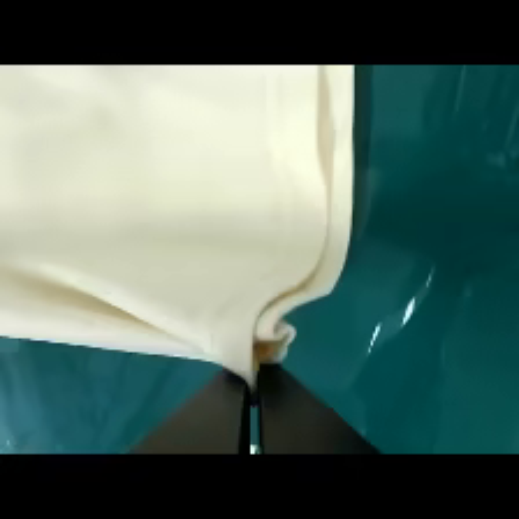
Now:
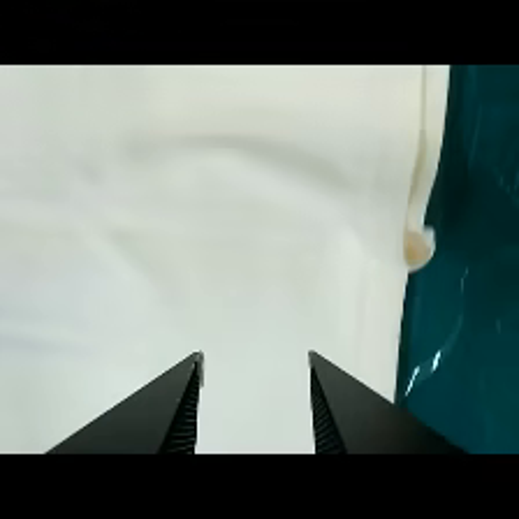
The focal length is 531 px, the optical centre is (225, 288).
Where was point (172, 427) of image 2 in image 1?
on the gripper
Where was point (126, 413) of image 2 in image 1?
on the gripper
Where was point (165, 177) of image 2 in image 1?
out of view
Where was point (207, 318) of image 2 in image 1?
out of view
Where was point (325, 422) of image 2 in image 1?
on the gripper
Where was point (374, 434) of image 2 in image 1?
on the gripper
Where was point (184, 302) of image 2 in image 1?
out of view
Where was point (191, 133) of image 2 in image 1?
out of view
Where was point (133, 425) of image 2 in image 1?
on the gripper
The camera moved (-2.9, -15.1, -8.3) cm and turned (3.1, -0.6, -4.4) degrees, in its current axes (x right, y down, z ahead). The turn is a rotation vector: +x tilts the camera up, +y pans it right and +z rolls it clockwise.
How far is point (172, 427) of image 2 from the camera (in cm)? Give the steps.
Match in image 1: it moves with the camera, so can't triangulate
Estimated depth ≈ 12.5 cm
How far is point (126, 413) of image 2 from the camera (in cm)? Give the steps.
Match in image 1: it moves with the camera, so can't triangulate
Estimated depth ≈ 12.0 cm
